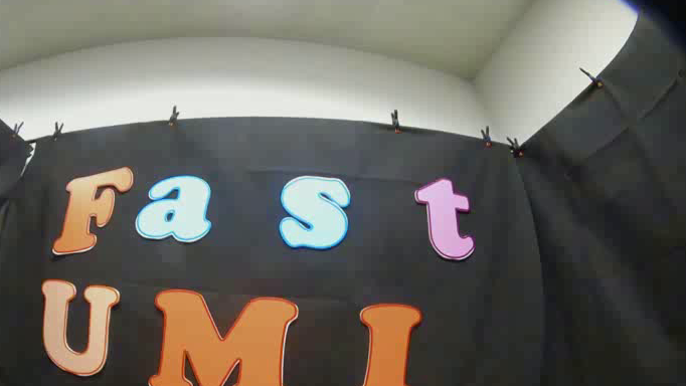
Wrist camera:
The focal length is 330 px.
- Length of the straight line joining the spot at column 378, row 325 and the spot at column 258, row 51 (cm)?
- About 200.2 cm, straight-line.
- how far is it the spot at column 486, row 271 to the spot at column 286, row 328
Measure in cm.
- Straight line: 56.8 cm.
- How far is the spot at column 258, row 51 from where the picture was taken (cm)?
- Around 196.2 cm.
- Does the spot at column 378, row 325 or the spot at column 551, row 274 sit farther from the camera?
- That's the spot at column 551, row 274.
- Which has the larger depth value, the spot at column 486, row 271 or the spot at column 286, row 328?
- The spot at column 486, row 271.
- I'm wondering how far the spot at column 71, row 135 is from the spot at column 551, row 274. Measure in cm.
- Looks like 176.3 cm.
- Find the distance between the spot at column 95, row 156 and the camera. Measure in cm.
- The camera is 91.4 cm from the spot at column 95, row 156.
